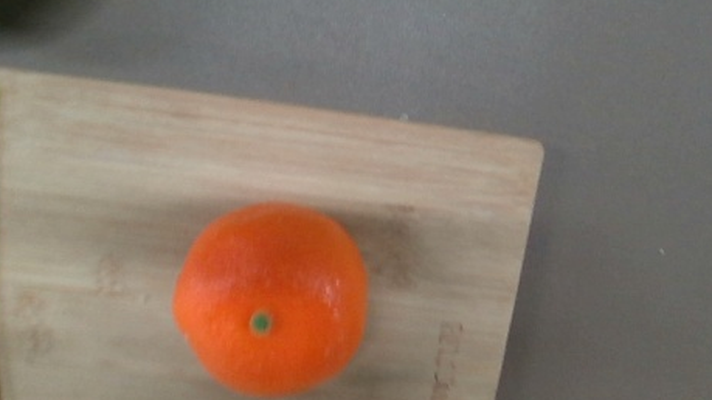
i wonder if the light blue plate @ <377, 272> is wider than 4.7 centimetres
No light blue plate in view.

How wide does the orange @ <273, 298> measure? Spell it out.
Seven centimetres.

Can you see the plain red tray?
No.

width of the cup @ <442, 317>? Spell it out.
Can't see any cup.

